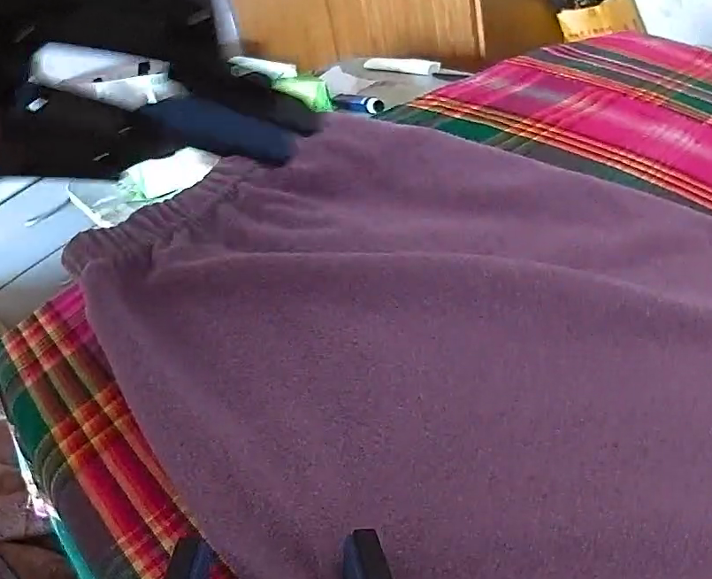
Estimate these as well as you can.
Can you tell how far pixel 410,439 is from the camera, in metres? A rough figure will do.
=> 0.14 metres
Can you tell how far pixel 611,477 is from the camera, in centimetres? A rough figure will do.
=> 12 centimetres
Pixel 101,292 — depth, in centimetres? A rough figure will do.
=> 19 centimetres
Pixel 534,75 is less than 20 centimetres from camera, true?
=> no
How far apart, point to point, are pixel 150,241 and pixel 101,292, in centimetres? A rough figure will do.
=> 4 centimetres
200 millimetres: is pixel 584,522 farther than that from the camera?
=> no
